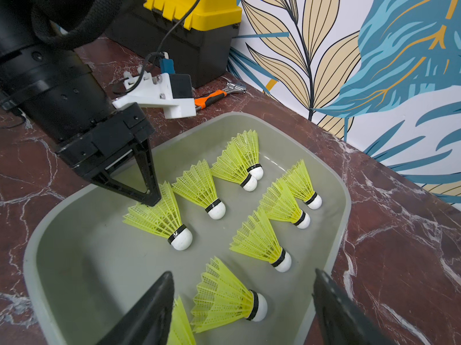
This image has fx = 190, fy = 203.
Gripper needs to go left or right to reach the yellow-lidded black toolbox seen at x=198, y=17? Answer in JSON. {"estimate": "left"}
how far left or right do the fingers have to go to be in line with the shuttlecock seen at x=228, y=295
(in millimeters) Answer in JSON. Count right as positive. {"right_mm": -15}
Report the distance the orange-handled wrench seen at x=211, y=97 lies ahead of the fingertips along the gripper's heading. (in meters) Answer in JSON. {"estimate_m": 0.429}
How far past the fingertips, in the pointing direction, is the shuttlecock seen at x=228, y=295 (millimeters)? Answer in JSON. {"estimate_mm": 59}
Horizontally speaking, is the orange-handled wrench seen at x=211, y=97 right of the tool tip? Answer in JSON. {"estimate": false}
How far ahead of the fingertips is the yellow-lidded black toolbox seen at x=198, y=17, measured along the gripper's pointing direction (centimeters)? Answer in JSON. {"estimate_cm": 39.5}
